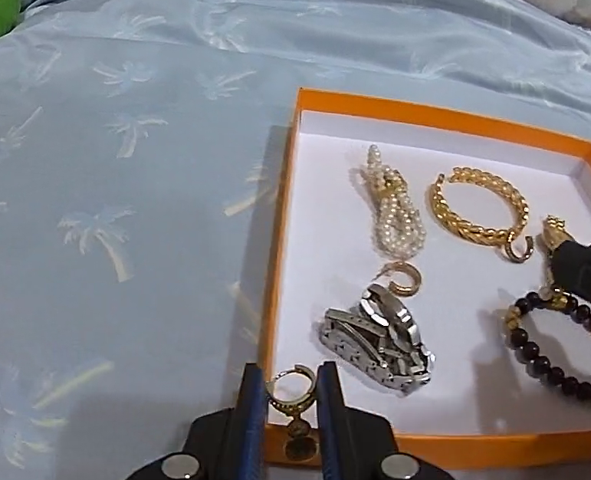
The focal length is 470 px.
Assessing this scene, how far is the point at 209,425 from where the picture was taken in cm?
9.3

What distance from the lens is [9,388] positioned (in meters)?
0.15

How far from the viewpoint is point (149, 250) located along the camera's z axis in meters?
0.21

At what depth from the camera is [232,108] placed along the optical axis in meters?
0.31

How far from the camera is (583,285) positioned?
14.5 centimetres

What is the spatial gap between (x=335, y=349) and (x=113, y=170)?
16.0cm

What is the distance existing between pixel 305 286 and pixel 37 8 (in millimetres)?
511

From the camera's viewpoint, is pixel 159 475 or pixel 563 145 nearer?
pixel 159 475

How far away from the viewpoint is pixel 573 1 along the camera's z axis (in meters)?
0.43

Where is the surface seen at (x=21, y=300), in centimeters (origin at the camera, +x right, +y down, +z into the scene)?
(-11.8, 2.6, 17.8)

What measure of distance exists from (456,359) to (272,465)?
0.09m

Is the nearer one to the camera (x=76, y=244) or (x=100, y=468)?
(x=100, y=468)

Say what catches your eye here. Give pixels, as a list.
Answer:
- dark bead bracelet (559, 345)
- gold drop earring (291, 394)
- loose hoop (401, 277)

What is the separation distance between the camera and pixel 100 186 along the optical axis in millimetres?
237

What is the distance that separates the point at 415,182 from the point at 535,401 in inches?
5.52

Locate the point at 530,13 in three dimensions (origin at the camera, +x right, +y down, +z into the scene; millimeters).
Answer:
(227, -220, 377)

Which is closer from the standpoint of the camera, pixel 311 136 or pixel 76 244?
pixel 76 244

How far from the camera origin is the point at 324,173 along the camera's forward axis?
260 millimetres
